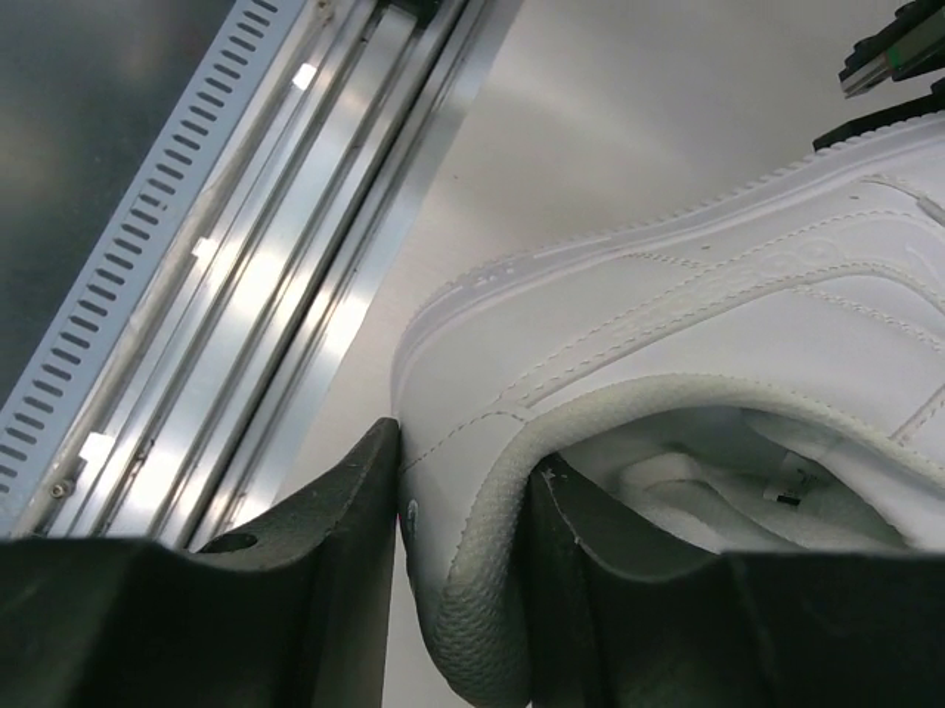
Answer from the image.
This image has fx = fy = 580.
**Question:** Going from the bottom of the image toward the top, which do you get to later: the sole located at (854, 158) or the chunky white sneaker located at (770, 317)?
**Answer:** the sole

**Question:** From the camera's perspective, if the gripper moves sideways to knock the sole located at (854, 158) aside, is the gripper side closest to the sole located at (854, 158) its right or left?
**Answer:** right

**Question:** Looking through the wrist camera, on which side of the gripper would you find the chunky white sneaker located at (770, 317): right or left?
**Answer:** right

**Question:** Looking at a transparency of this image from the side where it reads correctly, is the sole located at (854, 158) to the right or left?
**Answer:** right

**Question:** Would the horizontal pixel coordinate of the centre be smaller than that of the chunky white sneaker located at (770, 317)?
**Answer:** yes

